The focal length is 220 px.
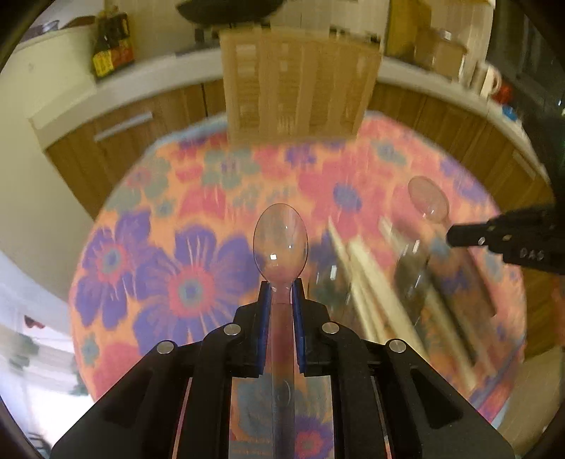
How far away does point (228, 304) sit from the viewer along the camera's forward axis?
0.15 m

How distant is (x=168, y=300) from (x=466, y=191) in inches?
16.27

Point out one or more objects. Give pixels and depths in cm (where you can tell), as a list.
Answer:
- clear plastic spoon (281, 240)
- tan slatted plastic basket (300, 81): 19.4 cm

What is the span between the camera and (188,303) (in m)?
0.15

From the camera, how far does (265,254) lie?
0.419 feet

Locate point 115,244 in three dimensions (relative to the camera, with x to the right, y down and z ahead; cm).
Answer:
(-16.4, 1.0, 16.7)

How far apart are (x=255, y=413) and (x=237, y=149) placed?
0.884 feet

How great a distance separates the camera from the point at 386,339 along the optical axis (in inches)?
5.32

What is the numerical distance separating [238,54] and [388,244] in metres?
0.24

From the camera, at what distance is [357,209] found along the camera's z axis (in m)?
0.21

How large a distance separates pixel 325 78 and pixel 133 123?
1.164 ft

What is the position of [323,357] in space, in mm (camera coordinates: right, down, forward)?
(14, 42, 65)

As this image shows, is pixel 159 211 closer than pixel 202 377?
No

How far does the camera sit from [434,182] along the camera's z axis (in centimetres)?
24.9

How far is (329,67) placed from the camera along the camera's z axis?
18.0cm

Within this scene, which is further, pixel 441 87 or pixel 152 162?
pixel 441 87

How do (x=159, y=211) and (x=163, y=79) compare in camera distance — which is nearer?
(x=159, y=211)

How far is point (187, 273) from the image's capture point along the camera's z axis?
15.9cm
